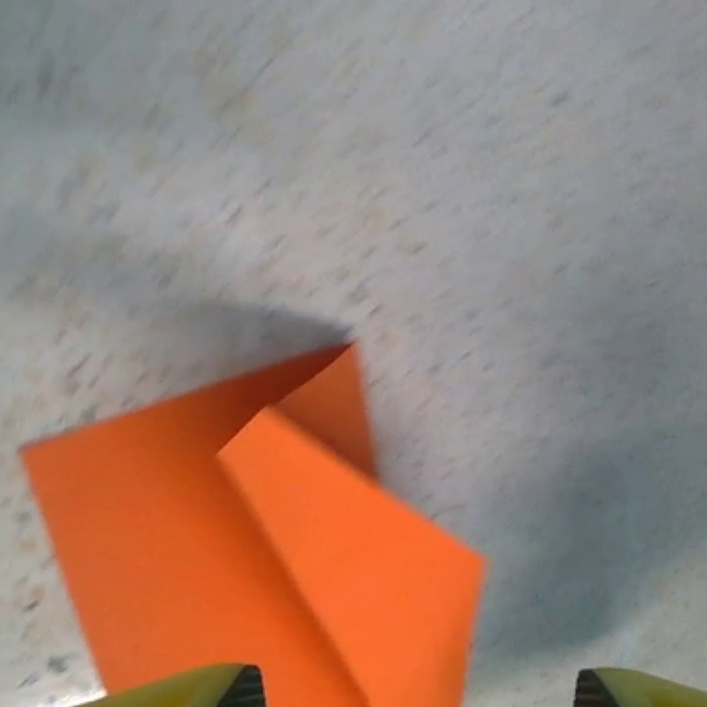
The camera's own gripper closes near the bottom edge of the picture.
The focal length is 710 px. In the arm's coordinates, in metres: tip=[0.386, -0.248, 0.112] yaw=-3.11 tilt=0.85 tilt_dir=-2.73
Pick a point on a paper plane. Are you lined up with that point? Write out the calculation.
Paper plane: pixel (263, 567)
Going straight down, the gripper lands at: (97, 527)
Gap right in the image: about 0.043 m
Gap up in the image: about -0.021 m
Image right, in the arm's axes = (cos(yaw), sin(yaw)) = (cos(-3.11), sin(-3.11)) = (-1.000, -0.032)
Image up, in the arm's axes = (-sin(yaw), cos(yaw)) = (0.032, -1.000)
Move = gap right * image right + gap up * image up = 0.043 * (-1.000, -0.032) + (-0.021) * (0.032, -1.000) = (-0.044, 0.020) m
New position = tip + move = (0.386, -0.248) + (-0.044, 0.020) = (0.342, -0.228) m
Length of the move = sqrt((-0.044)^2 + 0.020^2) = 0.048 m
Lined up (within 0.02 m)? 0.048 >= 0.02, so no
